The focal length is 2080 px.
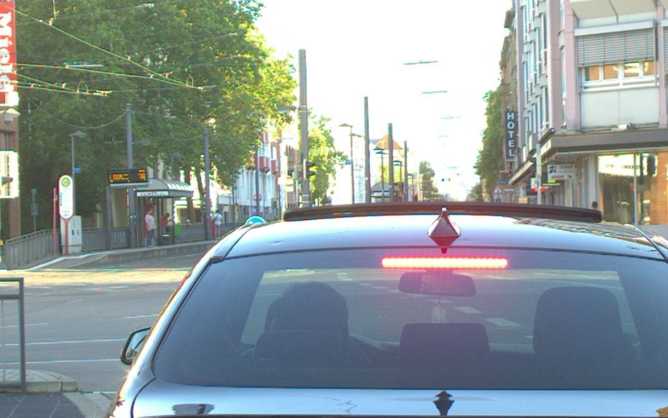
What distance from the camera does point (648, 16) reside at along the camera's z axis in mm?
59991

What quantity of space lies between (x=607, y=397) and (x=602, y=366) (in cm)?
16

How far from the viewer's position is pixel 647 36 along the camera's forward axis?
59882 mm

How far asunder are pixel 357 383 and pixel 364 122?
73.1 metres

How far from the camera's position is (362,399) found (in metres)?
4.01

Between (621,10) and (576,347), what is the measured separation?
57.4m

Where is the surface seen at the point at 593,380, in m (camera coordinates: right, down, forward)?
(0.50, 0.33, 4.02)

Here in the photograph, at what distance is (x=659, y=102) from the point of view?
59750 millimetres

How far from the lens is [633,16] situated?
6053 cm

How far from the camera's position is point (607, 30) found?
61042mm

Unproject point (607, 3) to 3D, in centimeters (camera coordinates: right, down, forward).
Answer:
(801, -596, 6082)

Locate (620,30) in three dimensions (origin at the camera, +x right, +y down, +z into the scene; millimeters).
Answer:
(8339, -5166, 60474)

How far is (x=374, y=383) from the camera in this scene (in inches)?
160

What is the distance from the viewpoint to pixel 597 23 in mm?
61443

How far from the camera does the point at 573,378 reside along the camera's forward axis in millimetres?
3955
